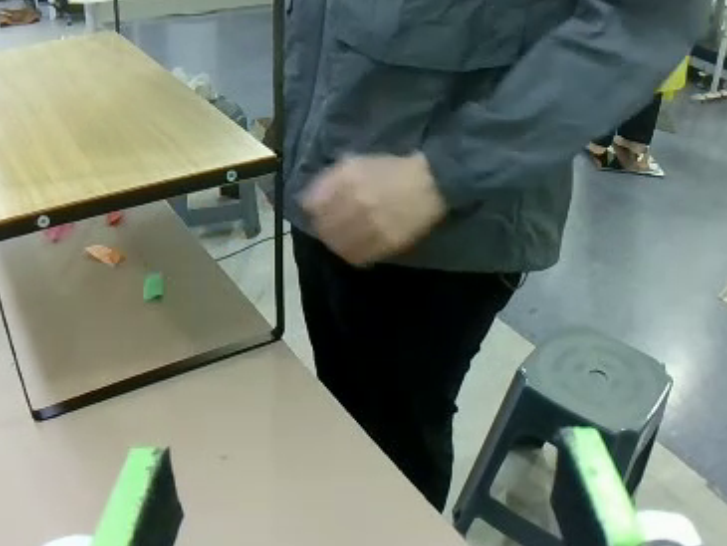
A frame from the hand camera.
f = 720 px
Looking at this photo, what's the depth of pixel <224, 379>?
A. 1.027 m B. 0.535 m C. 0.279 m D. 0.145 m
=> B
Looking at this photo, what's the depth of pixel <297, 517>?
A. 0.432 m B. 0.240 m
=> A
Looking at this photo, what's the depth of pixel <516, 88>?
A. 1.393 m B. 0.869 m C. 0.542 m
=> C
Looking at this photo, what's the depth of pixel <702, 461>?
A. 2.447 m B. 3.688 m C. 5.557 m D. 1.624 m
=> D
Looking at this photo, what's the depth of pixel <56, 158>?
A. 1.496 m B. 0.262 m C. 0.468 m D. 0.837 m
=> C
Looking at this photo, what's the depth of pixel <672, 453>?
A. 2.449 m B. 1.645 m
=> B
